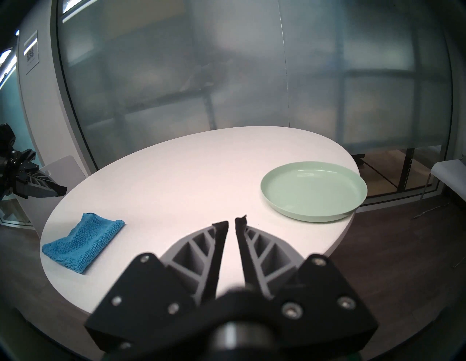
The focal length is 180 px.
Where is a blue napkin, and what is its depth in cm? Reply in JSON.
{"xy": [76, 250], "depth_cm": 25.8}
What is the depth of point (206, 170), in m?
0.50
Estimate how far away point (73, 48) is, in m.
0.83
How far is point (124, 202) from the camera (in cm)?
40.9
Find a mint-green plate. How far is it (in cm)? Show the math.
Position in the image: (306, 191)
Edges: (262, 191), (367, 191)
Size in the image = 367 − 262 = 105 px
True size ≈ 17.7 cm
Depth = focal length × true size / size in the image = 180 × 17.7 / 105 = 30.3 cm
